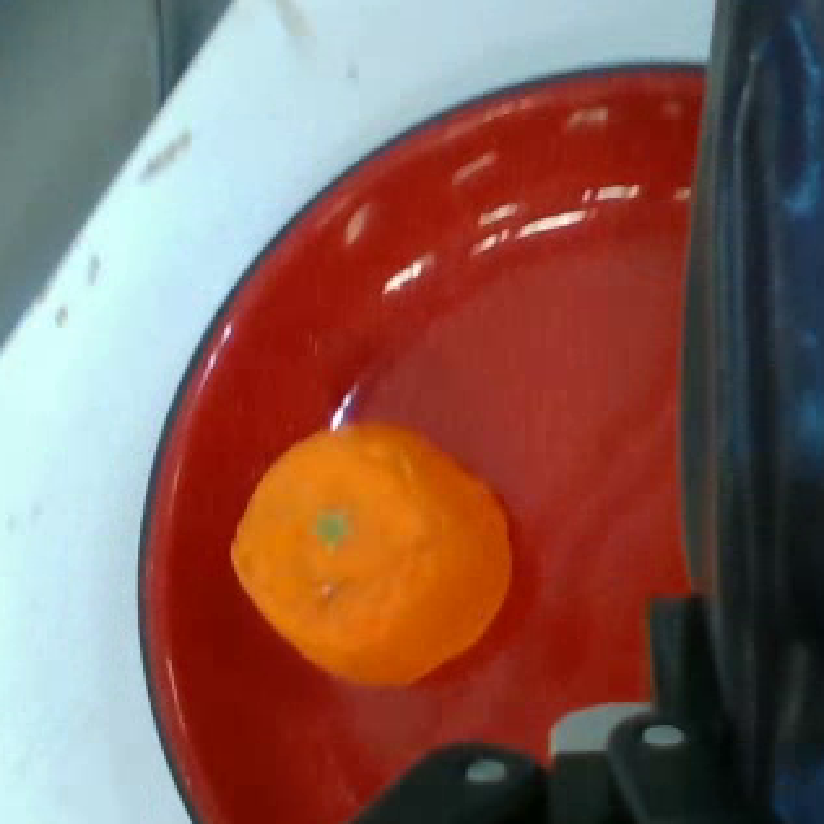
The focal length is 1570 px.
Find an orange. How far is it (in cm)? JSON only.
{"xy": [373, 554], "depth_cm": 35.7}
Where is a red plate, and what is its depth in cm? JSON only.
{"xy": [476, 292], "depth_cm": 42.2}
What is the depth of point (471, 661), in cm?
40.6
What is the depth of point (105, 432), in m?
0.442
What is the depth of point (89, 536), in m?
0.437
